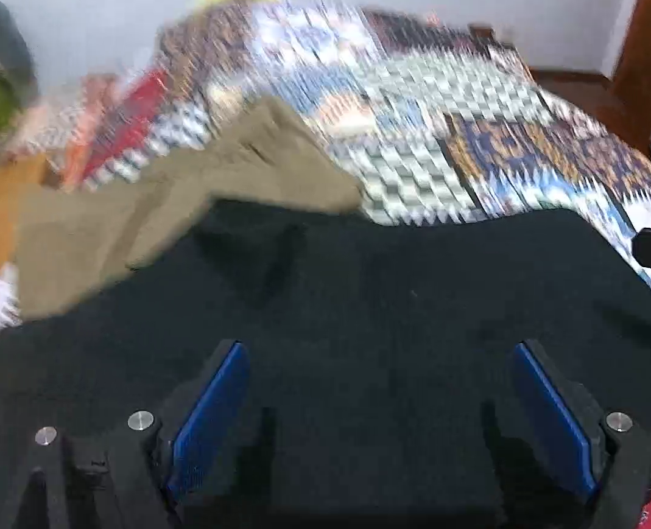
farther target (the point at <533, 161>, the point at <537, 312>) = point at <533, 161>
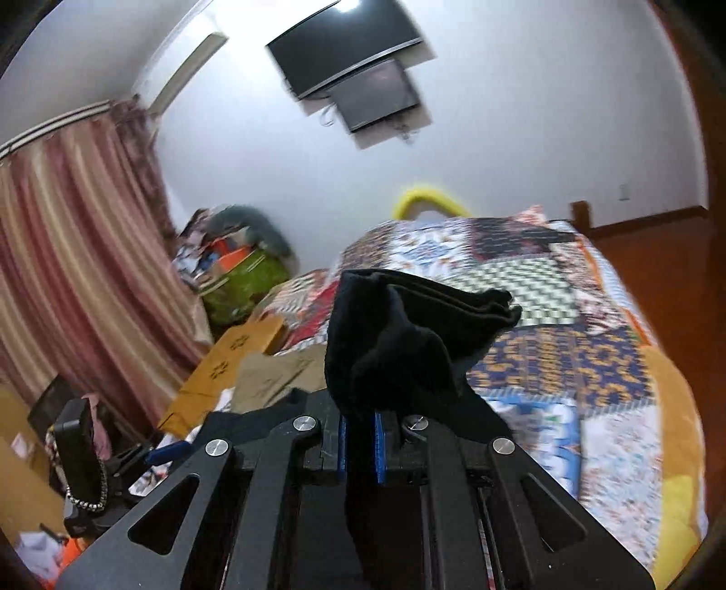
farther target (the point at <237, 276>, the point at <160, 461>) = point at <237, 276>
